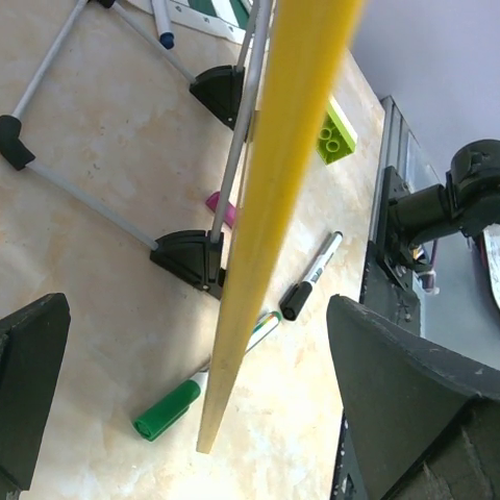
(1) Determine how far the end effector tips are from the white marker located at (163, 21).
Solution: Around 0.255 m, I'd say.
